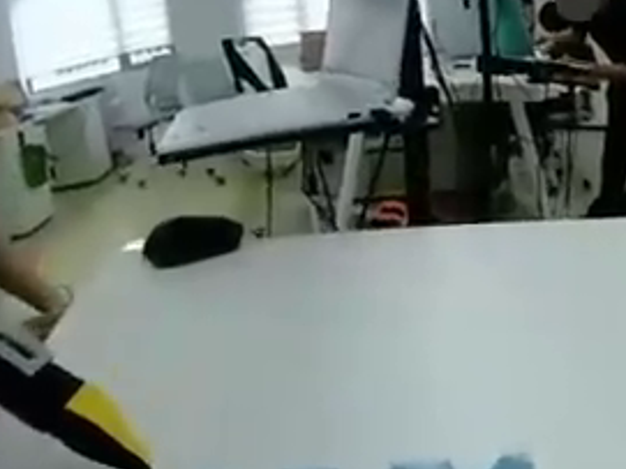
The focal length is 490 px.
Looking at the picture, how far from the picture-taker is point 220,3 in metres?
3.859

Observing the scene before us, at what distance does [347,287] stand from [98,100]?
154.54 inches

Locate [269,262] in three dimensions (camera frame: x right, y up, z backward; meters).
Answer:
(-0.041, -0.026, -0.459)

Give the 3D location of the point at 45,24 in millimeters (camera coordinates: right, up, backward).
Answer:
(-2431, 2043, -3770)

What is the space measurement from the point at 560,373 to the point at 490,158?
188.1cm

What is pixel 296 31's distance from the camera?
3.969 m

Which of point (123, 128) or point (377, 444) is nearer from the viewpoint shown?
point (377, 444)

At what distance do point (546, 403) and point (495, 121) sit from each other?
1878 millimetres

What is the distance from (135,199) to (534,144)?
8.392 ft

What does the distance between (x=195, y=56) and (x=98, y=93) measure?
2.966 ft

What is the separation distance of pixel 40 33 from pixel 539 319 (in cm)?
480.9

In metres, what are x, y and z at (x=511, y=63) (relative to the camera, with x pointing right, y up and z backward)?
(0.692, 0.596, -1.519)

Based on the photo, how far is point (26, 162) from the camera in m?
2.932

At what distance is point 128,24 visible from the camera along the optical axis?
12.649ft

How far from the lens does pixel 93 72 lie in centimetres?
398.7

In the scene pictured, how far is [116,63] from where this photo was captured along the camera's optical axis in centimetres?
398.3

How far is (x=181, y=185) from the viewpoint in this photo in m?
3.399

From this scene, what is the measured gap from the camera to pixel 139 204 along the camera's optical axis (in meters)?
3.151

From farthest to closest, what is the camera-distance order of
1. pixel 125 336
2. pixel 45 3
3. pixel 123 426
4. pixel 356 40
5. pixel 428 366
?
pixel 45 3, pixel 356 40, pixel 125 336, pixel 428 366, pixel 123 426

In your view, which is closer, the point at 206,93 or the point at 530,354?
the point at 530,354

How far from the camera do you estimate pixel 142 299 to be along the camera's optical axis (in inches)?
16.16

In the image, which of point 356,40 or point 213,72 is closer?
point 356,40

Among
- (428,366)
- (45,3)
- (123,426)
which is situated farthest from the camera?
(45,3)
